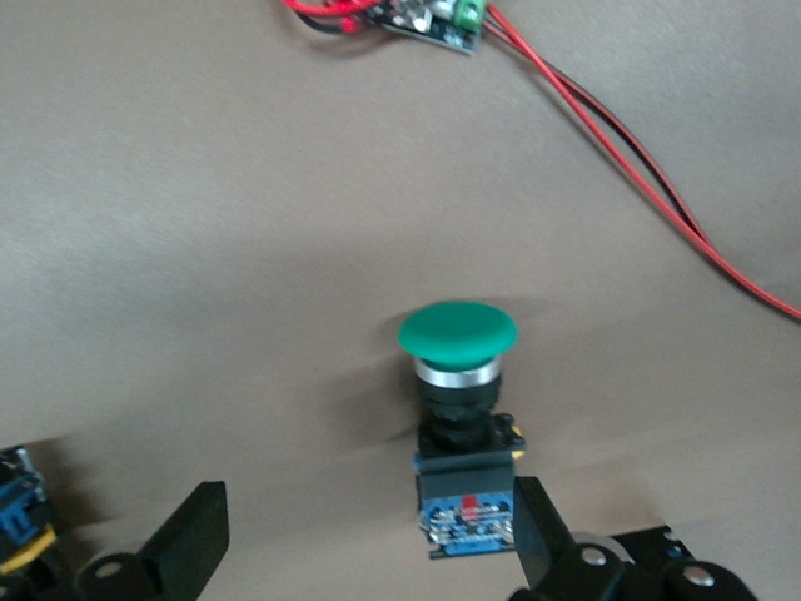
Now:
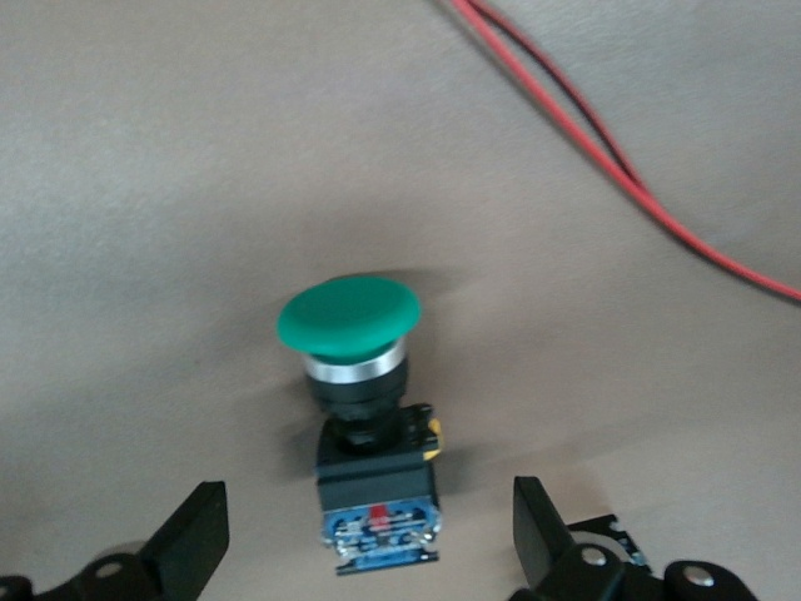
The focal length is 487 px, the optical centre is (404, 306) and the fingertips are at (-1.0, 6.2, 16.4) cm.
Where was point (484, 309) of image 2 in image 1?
[564, 333]
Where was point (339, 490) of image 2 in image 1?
[436, 482]
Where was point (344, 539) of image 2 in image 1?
[438, 525]
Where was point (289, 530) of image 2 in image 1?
[388, 515]
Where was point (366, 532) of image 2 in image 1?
[457, 521]
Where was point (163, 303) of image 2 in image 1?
[293, 315]
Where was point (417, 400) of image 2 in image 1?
[504, 408]
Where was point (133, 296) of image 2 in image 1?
[264, 310]
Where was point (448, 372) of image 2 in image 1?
[529, 386]
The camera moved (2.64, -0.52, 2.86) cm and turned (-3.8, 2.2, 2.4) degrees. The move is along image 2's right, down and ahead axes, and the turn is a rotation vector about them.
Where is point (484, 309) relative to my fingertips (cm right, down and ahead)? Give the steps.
In image 1: (564, 333)
Lens distortion: small
Without the rotation = (564, 333) rotated by (3.8, -2.2, -2.4) degrees = (544, 294)
Disparity in x = 544 - 484 = 60 px
Pixels from centre = 544 - 404 = 140 px
Depth = (focal length * move right - pixels from centre * move ahead) / disparity = (487 * 2.64 - 140 * 2.86) / 60 = (1285.68 - 400.4) / 60 = 885.28 / 60 = 14.8 cm
Right of the camera = (x - centre x) * depth / focal length = (484 - 404) * 14.8 / 487 = 2.4 cm
Down from the camera = (y - centre y) * depth / focal length = (309 - 306) * 14.8 / 487 = 0.1 cm
Offset = (right, down, depth) - fingertips = (2.4, 0.1, 14.8) - (-1.0, 6.2, 16.4) = (3.4, -6.1, -1.6) cm
Is that point where the fingertips would close? no
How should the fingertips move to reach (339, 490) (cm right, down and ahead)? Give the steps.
In image 1: (436, 482)
Lens distortion: small
Without the rotation = (436, 482) rotated by (3.8, -2.2, -2.4) degrees = (423, 445)
Disparity in x = 423 - 339 = 84 px
Pixels from centre = 423 - 404 = 19 px
Depth = (focal length * move right - pixels from centre * move ahead) / disparity = (487 * 2.64 - 19 * 2.86) / 84 = (1285.68 - 54.34) / 84 = 1231.34 / 84 = 14.7 cm
Right of the camera = (x - centre x) * depth / focal length = (339 - 404) * 14.7 / 487 = -2.0 cm
Down from the camera = (y - centre y) * depth / focal length = (490 - 306) * 14.7 / 487 = 5.6 cm
Offset = (right, down, depth) - fingertips = (-2.0, 5.6, 14.7) - (-1.0, 6.2, 16.4) = (-1.0, -0.6, -1.7) cm
Is that point where the fingertips would close? yes
